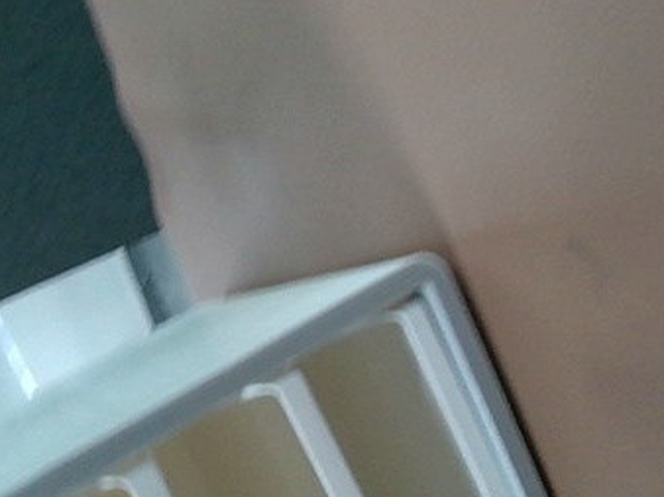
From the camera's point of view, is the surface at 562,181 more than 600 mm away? no
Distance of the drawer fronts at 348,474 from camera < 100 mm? no
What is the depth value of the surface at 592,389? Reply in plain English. From the lens, the surface at 592,389 is about 288 mm away.
